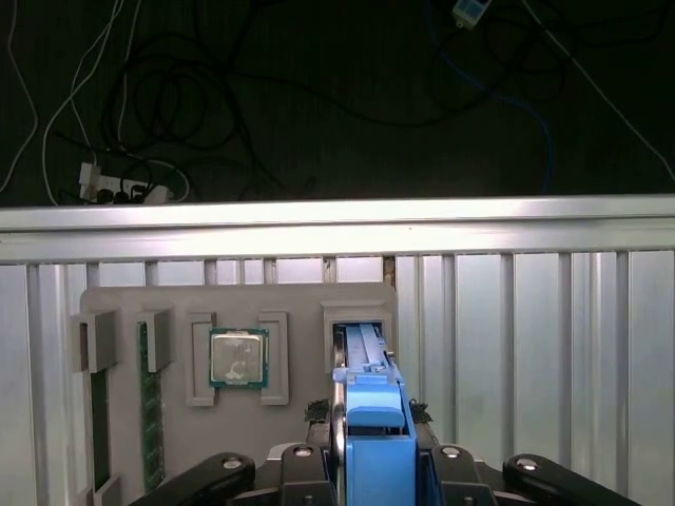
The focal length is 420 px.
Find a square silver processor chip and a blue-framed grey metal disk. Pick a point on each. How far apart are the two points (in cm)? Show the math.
Square silver processor chip: at (239, 359), depth ≈ 25.7 cm
Blue-framed grey metal disk: at (374, 459), depth ≈ 12.0 cm
Difference in the image plane ≈ 7.1 cm
Depth difference = 25.7 − 12.0 = 13.7 cm
Distance = √(difference in the image plane² + depth difference²) = √(7.1² + 13.7²) = 15.4 cm
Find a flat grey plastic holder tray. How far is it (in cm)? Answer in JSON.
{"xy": [307, 306], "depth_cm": 26.9}
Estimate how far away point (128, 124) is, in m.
1.067
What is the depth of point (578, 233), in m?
0.278
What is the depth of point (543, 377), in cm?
28.1
